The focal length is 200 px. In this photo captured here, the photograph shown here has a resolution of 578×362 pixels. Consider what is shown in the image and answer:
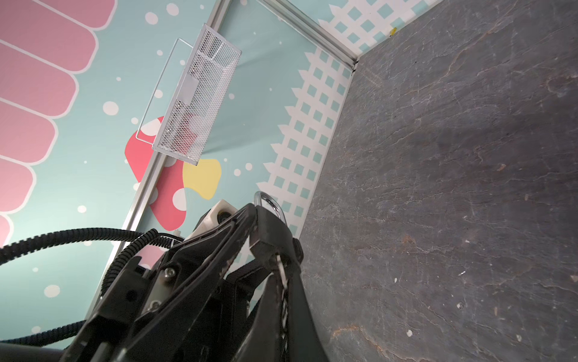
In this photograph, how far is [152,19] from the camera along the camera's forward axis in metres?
0.510

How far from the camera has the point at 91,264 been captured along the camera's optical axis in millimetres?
482

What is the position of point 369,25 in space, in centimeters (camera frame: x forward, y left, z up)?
(56.9, -24.1, 38.9)

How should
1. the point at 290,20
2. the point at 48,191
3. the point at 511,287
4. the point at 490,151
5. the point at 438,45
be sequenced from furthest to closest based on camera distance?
the point at 290,20, the point at 48,191, the point at 438,45, the point at 490,151, the point at 511,287

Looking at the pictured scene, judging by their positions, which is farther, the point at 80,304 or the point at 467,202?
the point at 80,304

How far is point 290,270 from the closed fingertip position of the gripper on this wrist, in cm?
0.9

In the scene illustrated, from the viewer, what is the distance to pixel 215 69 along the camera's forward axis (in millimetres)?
414

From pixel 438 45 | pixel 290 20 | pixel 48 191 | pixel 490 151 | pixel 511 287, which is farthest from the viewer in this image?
pixel 290 20

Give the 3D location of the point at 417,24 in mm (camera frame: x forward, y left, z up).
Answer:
(449, -298, 310)

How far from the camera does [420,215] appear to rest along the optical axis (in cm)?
30.1

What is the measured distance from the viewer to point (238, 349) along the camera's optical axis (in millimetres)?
105

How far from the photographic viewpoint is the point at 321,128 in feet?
2.248

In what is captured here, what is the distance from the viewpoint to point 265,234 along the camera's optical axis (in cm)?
10.1

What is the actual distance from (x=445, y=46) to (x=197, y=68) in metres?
0.463

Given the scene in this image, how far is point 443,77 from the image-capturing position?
34.4cm

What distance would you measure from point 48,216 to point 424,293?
741 mm

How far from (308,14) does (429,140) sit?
0.513 metres

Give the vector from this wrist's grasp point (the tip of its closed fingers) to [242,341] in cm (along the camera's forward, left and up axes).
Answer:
(1.2, 2.1, -3.2)

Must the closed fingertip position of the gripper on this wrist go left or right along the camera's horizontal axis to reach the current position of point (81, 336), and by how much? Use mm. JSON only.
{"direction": "left", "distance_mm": 96}

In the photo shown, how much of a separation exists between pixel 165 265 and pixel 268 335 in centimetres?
9.6

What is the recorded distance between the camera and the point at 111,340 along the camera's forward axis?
0.104m

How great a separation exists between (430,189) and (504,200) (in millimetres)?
81

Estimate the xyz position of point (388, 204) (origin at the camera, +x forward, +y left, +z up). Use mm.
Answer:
(357, -184, -51)

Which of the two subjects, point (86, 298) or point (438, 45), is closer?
point (438, 45)

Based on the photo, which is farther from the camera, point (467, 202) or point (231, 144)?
point (231, 144)

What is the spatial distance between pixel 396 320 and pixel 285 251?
11.13 inches

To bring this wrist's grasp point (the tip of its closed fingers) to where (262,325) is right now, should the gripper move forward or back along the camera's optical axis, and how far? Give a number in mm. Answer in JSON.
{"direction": "back", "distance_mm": 30}
